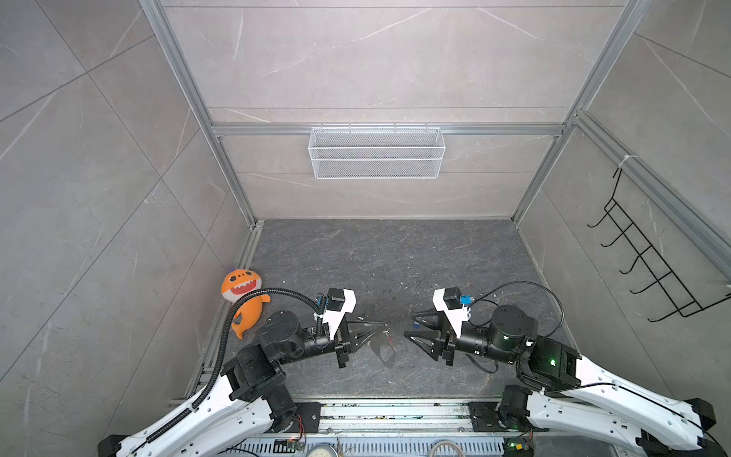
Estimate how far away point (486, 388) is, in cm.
80.4
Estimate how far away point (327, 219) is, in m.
1.23
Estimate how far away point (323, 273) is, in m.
1.06
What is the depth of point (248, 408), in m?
0.62
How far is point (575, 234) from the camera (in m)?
0.94
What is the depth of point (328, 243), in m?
1.15
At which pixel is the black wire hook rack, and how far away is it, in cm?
(628, 229), 73.3 cm
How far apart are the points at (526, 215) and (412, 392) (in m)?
0.89
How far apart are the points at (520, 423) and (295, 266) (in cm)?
83.9
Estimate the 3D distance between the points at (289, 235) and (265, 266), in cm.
16.7
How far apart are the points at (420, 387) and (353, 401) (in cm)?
19.7
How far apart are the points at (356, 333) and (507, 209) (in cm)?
100.2
